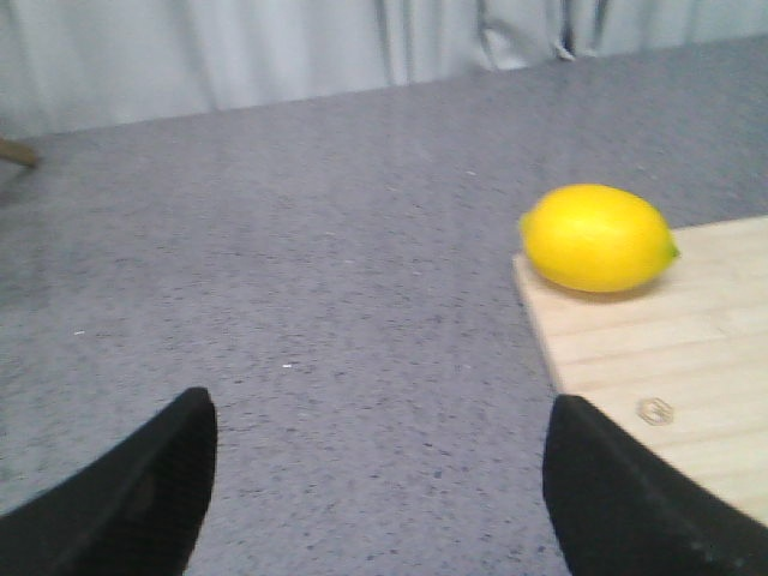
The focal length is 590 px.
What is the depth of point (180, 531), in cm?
9.2
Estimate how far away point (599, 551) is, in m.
0.090
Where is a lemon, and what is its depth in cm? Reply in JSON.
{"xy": [597, 238], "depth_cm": 33.9}
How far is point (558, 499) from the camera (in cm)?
10.5
